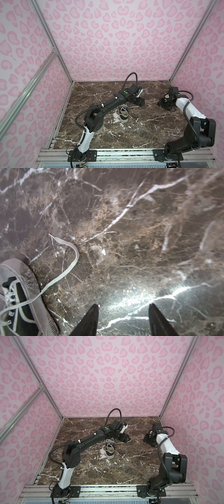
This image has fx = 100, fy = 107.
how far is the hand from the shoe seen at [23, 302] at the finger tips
11.0 inches
